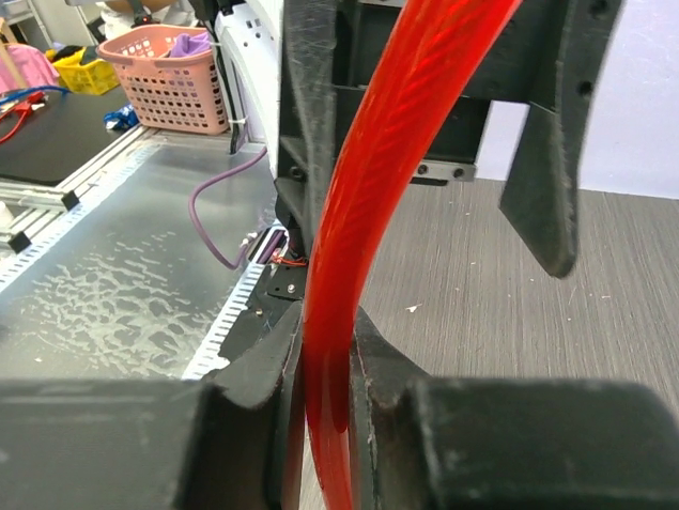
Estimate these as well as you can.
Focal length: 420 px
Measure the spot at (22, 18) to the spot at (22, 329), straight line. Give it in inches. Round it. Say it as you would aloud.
One hundred forty-eight inches.

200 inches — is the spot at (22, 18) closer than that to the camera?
Yep.

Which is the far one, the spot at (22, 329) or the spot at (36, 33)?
The spot at (36, 33).

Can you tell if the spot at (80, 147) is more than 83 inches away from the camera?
Nope.

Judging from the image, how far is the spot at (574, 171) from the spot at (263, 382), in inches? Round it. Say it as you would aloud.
Six inches.

